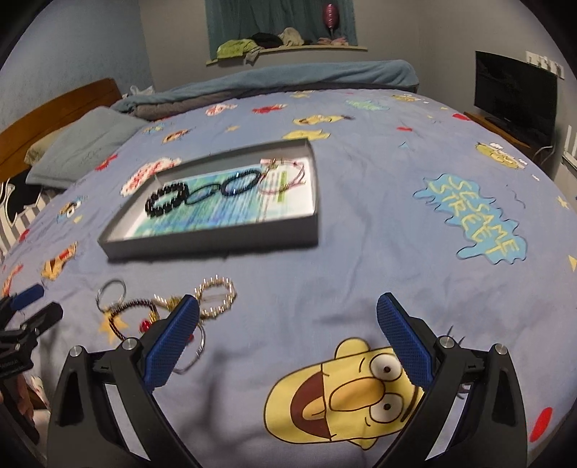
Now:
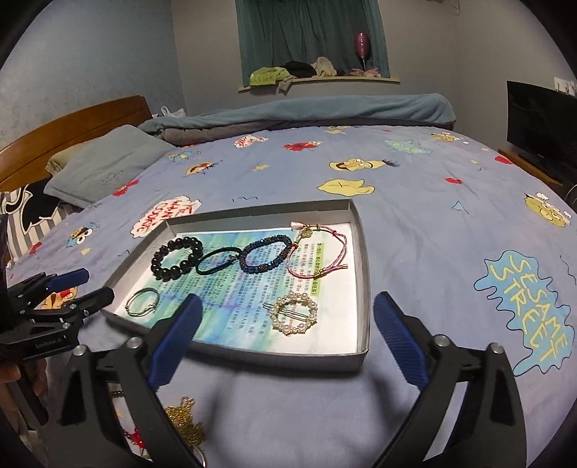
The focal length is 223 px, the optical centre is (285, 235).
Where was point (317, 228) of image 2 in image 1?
[282, 161]
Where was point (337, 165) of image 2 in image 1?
[300, 120]
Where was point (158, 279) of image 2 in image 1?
[152, 216]
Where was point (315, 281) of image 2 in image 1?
[280, 194]
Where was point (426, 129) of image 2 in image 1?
[389, 91]
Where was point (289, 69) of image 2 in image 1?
[256, 40]
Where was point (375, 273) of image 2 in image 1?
[327, 185]
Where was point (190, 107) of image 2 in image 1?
[159, 84]
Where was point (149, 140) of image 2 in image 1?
[122, 118]
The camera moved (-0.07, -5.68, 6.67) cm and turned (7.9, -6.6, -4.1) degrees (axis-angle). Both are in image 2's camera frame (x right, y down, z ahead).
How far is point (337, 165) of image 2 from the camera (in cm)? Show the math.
In image 1: (300, 120)
Lens distortion: too large to triangulate
Estimated depth: about 48.7 cm
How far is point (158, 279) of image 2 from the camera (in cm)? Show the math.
In image 1: (152, 216)
Lens distortion: too large to triangulate
Estimated depth: about 25.5 cm
